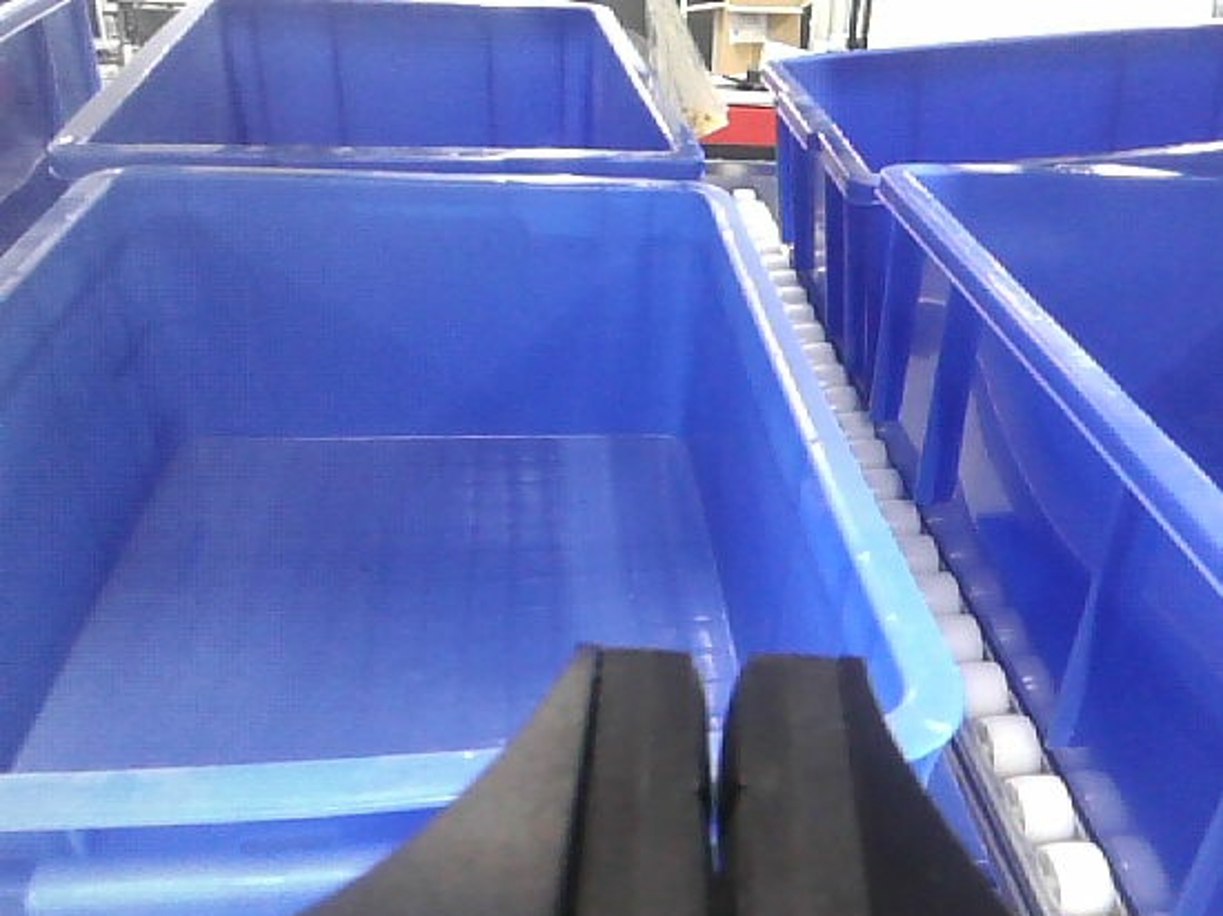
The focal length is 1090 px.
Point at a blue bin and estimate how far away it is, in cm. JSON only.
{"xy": [254, 83], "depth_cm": 97.3}
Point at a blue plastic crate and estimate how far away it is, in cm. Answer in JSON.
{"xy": [1152, 372], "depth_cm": 71.8}
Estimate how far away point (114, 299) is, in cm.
53.1
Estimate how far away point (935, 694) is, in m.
0.265
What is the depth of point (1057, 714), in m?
0.455
